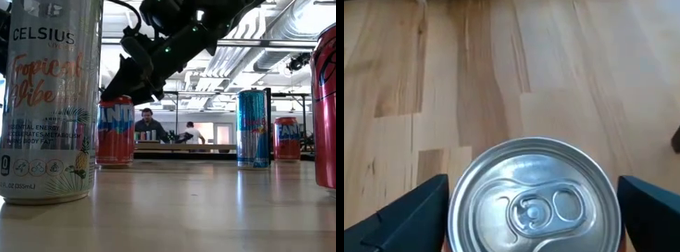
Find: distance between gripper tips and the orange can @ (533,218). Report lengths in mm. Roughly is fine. 16 mm
